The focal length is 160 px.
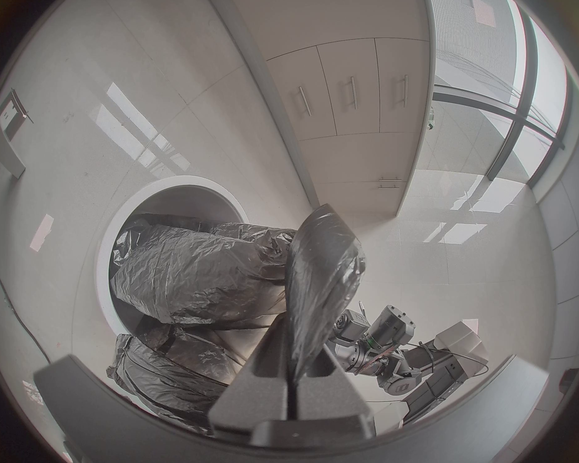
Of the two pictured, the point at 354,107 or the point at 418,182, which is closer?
the point at 354,107

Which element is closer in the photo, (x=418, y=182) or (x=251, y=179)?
(x=251, y=179)

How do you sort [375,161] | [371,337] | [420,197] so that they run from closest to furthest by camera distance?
[371,337]
[375,161]
[420,197]

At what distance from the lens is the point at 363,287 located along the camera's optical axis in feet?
3.557

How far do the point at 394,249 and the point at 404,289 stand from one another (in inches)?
12.53

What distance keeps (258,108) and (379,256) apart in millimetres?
1256

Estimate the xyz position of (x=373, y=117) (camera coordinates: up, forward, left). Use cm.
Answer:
(54.1, 61.1, -39.7)

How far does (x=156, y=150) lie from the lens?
0.963ft

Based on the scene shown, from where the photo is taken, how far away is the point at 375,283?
1065 millimetres

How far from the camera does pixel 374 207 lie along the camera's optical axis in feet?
4.057

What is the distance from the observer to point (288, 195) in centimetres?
103.3

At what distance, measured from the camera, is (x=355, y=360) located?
0.175m

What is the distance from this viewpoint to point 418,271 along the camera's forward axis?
3.227ft

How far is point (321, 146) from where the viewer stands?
0.850 metres

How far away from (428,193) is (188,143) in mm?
1804

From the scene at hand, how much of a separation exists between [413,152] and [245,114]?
881 millimetres

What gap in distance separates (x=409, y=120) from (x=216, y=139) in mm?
845

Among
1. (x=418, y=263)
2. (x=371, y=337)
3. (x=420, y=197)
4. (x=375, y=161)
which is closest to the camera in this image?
(x=371, y=337)

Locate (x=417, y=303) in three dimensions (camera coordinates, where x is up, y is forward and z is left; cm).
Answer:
(-50.3, 88.8, -90.2)

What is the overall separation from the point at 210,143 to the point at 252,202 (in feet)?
0.978

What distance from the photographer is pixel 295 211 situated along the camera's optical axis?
1.156 m

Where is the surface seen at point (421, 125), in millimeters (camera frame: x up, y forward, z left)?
(514, 548, -638)

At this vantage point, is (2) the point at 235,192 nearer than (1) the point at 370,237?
Yes
